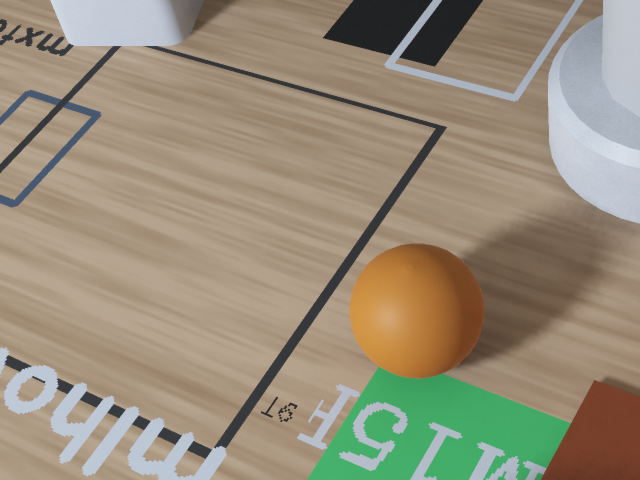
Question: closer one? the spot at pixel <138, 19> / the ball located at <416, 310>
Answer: ball located at <416, 310>

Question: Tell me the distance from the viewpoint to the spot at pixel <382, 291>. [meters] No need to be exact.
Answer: 0.35

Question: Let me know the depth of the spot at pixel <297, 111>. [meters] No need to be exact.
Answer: 0.47

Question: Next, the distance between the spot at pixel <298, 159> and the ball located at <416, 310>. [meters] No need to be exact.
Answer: 0.12

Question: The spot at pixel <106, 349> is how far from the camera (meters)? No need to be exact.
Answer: 0.41

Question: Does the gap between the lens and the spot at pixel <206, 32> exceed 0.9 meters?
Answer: Nope.

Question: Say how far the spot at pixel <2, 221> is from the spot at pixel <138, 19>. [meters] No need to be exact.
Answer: 0.11

